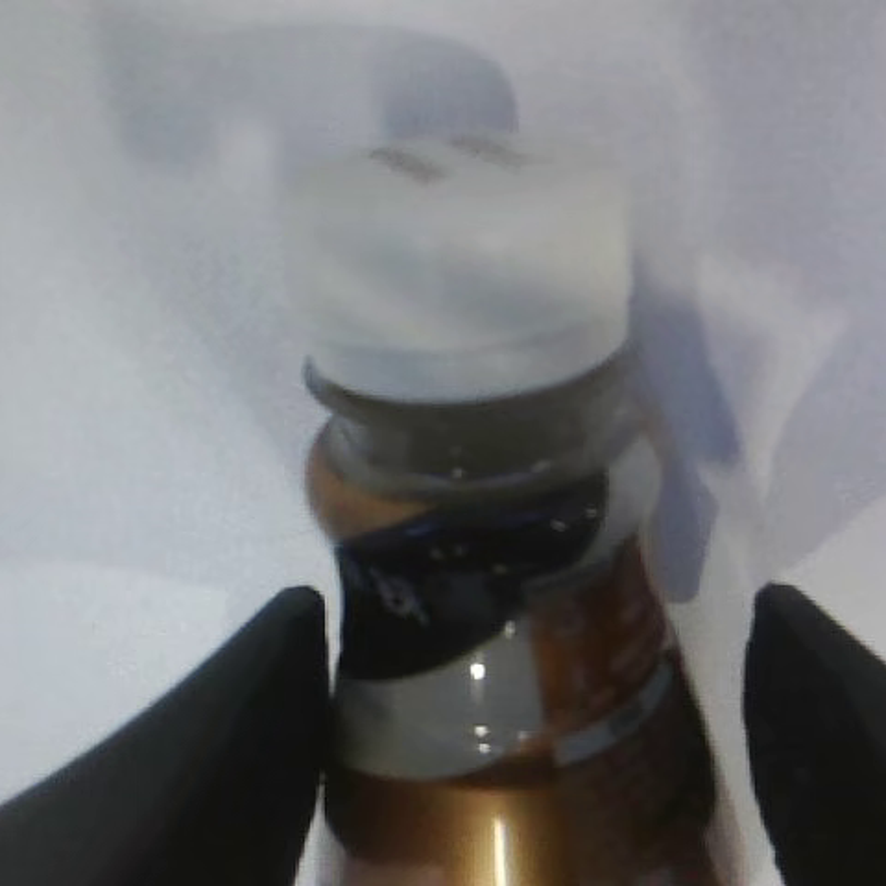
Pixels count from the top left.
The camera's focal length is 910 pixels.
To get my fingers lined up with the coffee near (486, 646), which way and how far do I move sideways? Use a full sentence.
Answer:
The side offset from the fingertips to the coffee near (486, 646) works out to 0.2 inches left.
